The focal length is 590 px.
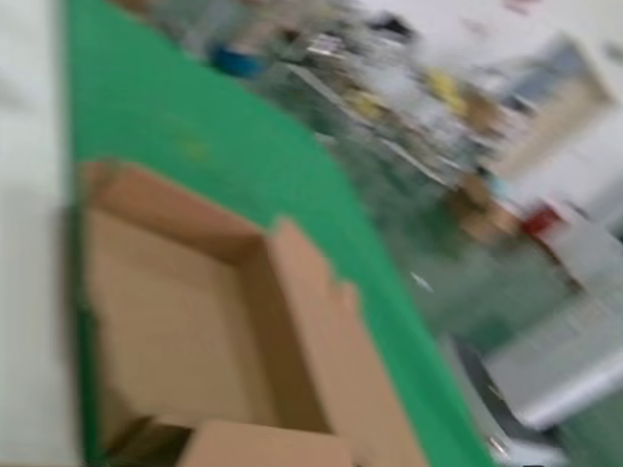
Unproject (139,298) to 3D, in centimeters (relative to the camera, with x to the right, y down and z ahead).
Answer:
(-14.2, 5.3, 47.0)

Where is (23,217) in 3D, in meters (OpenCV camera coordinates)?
(-0.227, -0.012, 0.443)

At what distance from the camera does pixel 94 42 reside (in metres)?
0.735

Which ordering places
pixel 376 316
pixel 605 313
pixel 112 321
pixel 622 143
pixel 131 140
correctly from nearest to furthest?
pixel 112 321, pixel 131 140, pixel 376 316, pixel 605 313, pixel 622 143

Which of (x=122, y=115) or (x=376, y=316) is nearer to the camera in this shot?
(x=122, y=115)

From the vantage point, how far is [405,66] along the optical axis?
16.693 feet

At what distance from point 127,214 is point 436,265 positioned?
12.559 feet

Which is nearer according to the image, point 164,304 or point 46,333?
point 46,333

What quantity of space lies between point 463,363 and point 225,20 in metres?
3.522

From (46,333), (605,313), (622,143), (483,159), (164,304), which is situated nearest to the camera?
(46,333)

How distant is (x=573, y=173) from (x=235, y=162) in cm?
667.0

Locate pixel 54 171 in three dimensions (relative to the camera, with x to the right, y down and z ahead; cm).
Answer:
(-23.1, -5.5, 50.8)

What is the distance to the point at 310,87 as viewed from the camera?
5.022m

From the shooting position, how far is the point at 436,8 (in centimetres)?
551.0

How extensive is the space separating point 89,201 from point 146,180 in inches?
2.05

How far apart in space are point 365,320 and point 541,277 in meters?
5.731

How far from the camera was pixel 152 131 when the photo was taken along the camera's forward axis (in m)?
0.686

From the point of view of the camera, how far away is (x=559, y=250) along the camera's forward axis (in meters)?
6.699

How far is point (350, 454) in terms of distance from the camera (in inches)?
16.54

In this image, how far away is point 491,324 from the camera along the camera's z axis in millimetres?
4074

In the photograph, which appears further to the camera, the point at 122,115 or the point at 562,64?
the point at 562,64

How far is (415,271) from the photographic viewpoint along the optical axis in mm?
3837

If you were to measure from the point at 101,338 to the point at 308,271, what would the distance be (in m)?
0.323
